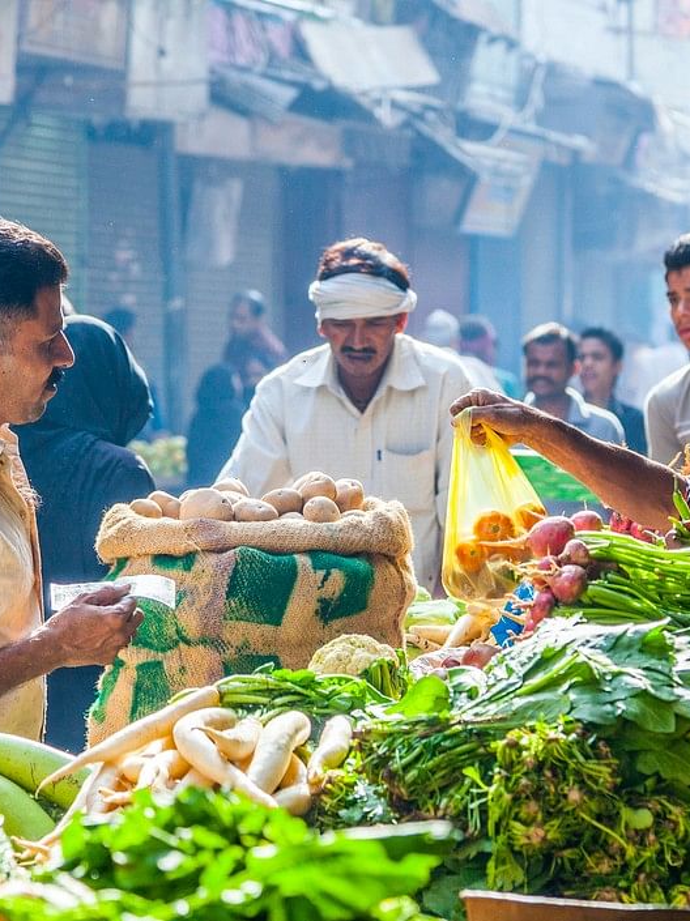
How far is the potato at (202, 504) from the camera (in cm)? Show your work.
Opposite edges: (178, 510), (232, 512)
Actual span ≈ 12.6 cm
Apparent span = √((232 − 178)² + (512 − 510)²) = 54 px
Focal length ≈ 1680 px
Depth = focal length × actual span ÷ apparent span = 1680 × 12.6 ÷ 54 = 392.0 cm
